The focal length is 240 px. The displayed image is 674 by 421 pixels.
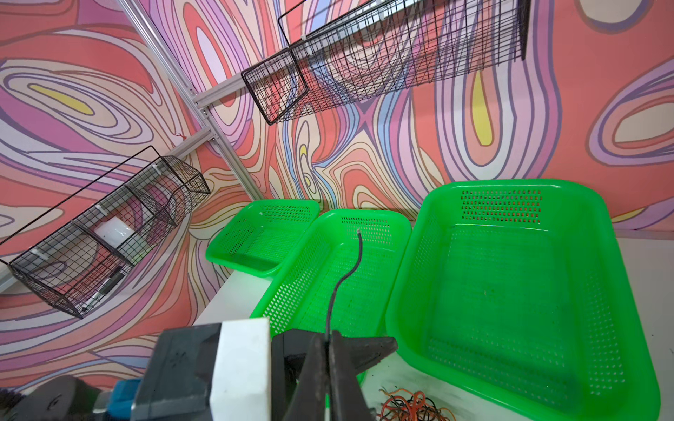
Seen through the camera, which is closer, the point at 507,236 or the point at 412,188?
the point at 507,236

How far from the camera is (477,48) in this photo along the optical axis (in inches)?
14.88

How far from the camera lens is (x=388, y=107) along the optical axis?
19.88 inches

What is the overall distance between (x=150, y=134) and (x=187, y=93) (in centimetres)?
16.2

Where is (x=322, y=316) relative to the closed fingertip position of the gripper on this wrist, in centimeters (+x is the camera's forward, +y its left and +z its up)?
(43.6, 0.1, -17.5)

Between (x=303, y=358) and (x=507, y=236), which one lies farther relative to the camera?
(x=507, y=236)

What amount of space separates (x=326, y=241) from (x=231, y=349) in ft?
1.849

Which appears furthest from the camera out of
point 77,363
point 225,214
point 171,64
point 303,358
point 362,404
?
point 225,214

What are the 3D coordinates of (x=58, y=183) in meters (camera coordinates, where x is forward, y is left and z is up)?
(0.527, 0.594, 0.055)

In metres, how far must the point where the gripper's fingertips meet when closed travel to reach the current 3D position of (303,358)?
0.081

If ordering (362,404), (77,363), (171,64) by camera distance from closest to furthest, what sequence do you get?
(362,404)
(77,363)
(171,64)

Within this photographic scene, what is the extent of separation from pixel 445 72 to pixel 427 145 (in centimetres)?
13.8

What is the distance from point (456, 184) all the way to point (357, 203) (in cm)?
28.0

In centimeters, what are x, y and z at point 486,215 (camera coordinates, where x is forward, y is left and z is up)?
(51.2, -35.4, -1.3)

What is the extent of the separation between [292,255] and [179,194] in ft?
1.319

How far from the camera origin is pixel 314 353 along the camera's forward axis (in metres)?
0.079

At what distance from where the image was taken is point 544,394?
12.19 inches

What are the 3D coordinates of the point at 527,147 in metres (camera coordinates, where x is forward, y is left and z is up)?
(0.427, -0.370, 0.106)

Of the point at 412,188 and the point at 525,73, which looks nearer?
the point at 525,73

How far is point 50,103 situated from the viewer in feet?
1.705

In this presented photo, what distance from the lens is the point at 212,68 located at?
0.660m

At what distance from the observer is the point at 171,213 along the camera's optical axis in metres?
0.677

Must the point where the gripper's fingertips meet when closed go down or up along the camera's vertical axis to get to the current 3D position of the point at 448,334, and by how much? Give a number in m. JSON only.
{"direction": "down", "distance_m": 0.151}

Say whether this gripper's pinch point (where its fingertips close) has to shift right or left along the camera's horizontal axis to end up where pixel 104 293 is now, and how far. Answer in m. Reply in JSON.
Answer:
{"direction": "left", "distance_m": 0.455}

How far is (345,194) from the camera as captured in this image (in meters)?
0.723

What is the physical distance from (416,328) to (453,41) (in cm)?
45.7

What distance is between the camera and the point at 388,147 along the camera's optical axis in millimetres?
563
